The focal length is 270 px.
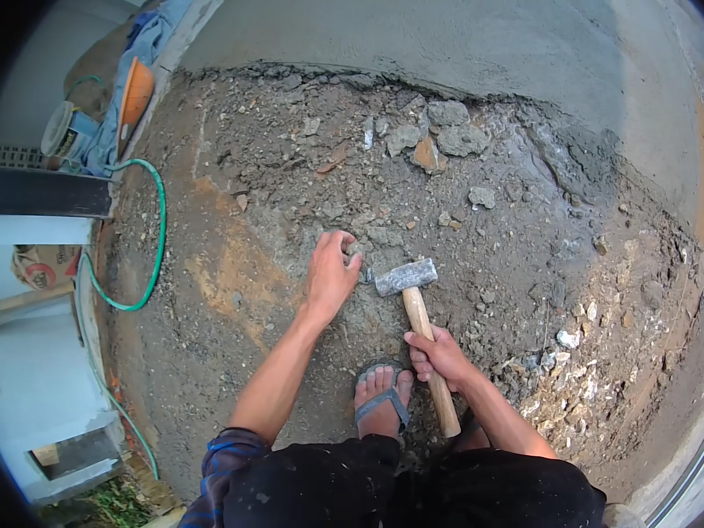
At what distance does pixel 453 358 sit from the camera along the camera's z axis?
365mm

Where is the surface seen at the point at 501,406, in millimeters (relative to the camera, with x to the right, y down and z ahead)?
(216, 211, 315)

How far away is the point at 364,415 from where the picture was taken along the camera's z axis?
449 mm

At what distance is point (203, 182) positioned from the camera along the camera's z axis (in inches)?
24.60

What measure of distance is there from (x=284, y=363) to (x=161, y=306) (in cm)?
61.8

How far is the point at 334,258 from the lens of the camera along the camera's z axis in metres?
0.412

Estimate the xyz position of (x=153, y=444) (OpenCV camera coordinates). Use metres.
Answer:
(-1.025, 0.879, 0.847)

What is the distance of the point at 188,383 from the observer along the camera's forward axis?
2.214 feet

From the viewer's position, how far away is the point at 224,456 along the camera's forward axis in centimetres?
21.9

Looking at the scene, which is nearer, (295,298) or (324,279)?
(324,279)

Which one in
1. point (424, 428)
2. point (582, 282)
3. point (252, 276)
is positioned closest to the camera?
point (582, 282)

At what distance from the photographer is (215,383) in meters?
0.647

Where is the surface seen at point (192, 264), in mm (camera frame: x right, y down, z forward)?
(-435, -2, 647)

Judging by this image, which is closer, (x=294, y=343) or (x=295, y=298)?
(x=294, y=343)

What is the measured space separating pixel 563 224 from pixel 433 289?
0.285 metres

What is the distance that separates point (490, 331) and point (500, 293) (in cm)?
7.0

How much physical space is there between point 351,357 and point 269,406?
215 millimetres

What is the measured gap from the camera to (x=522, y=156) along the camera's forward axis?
1.336ft

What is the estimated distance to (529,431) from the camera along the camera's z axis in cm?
27.9

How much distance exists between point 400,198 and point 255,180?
32.5 centimetres

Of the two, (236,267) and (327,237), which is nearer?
(327,237)

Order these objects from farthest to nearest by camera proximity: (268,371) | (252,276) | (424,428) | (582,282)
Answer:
1. (252,276)
2. (424,428)
3. (582,282)
4. (268,371)

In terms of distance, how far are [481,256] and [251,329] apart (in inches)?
20.18
